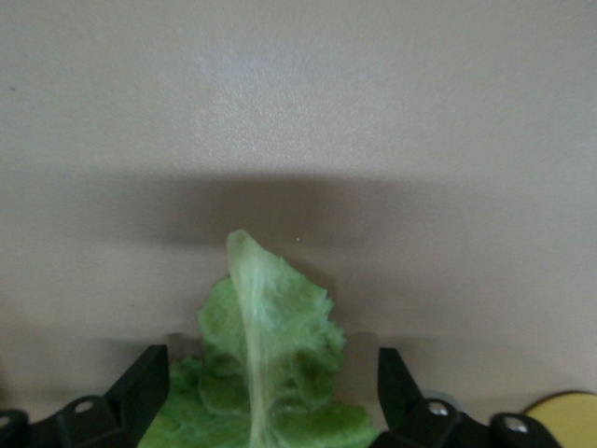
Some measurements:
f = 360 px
[request] Compute the x-y correction (gripper frame, no approach) needed to point the gripper at the lettuce. Report lengths in mm. Answer in a sentence.
[reply] Depth aside, aligning with the lettuce needs a move of 6 mm left and 1 mm down.
[request] Estimate the camera's range to the lettuce. Report lengths in mm. Answer in a sentence.
[reply] The estimated depth of the lettuce from the camera is 137 mm.
